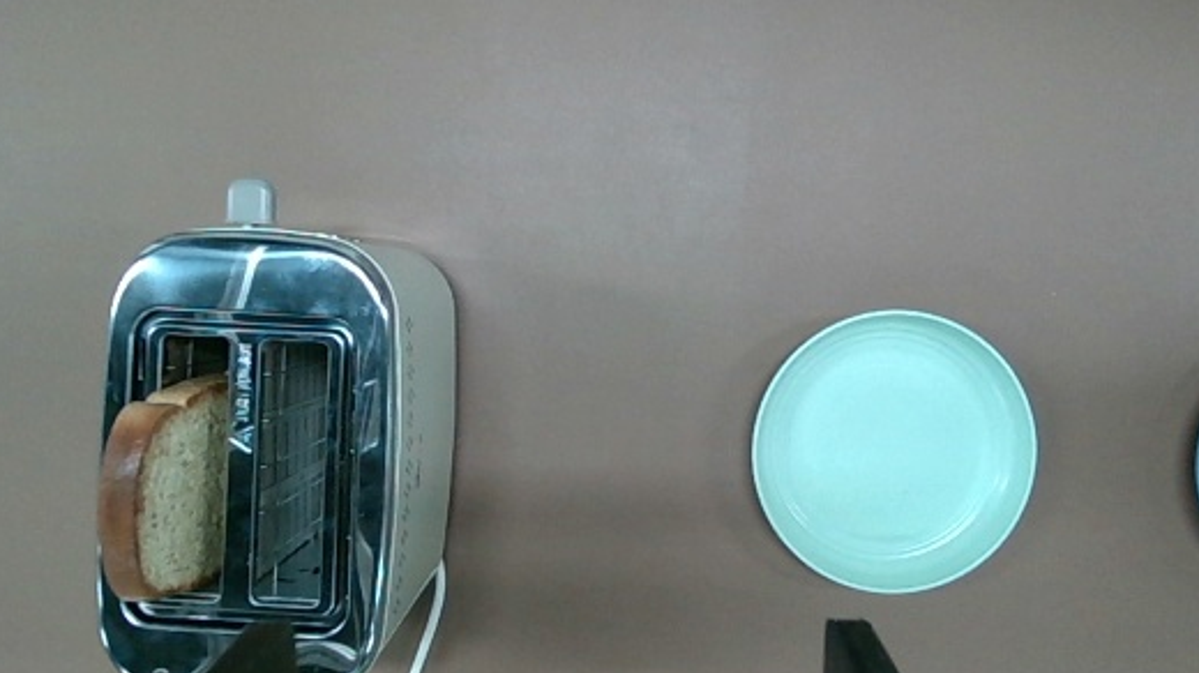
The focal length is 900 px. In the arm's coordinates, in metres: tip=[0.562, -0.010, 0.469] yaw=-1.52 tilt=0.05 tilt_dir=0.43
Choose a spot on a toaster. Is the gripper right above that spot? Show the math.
Toaster: at (323, 326)
Going straight down, the gripper lands at: (619, 357)
Offset right in the picture ≈ -0.147 m
Offset up in the picture ≈ 0.038 m
Picture right, in the arm's axes = (cos(yaw), sin(yaw)) = (cos(-1.52), sin(-1.52)) = (0.051, -0.999)
Picture up, in the arm's axes = (-sin(yaw), cos(yaw)) = (0.999, 0.051)
Move = offset right × picture right + offset up × picture up = -0.147 × (0.051, -0.999) + 0.038 × (0.999, 0.051) = (0.030, 0.149) m
Goal = tip + move = (0.562, -0.010) + (0.030, 0.149) = (0.592, 0.139) m
Length of the move = √(0.030² + 0.149²) = 0.152 m
Lined up (within 0.02 m)? 0.152 ≥ 0.02, so no
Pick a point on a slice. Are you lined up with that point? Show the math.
Slice: at (164, 464)
Going straight down, the gripper lands at: (619, 357)
Offset right in the picture ≈ -0.218 m
Offset up in the picture ≈ -0.027 m
Picture right, in the arm's axes = (cos(yaw), sin(yaw)) = (cos(-1.52), sin(-1.52)) = (0.051, -0.999)
Picture up, in the arm's axes = (-sin(yaw), cos(yaw)) = (0.999, 0.051)
Move = offset right × picture right + offset up × picture up = -0.218 × (0.051, -0.999) + (-0.027) × (0.999, 0.051) = (-0.038, 0.216) m
Goal = tip + move = (0.562, -0.010) + (-0.038, 0.216) = (0.524, 0.206) m
Length of the move = √((-0.038)² + 0.216²) = 0.219 m
Lined up (within 0.02 m)? 0.219 ≥ 0.02, so no
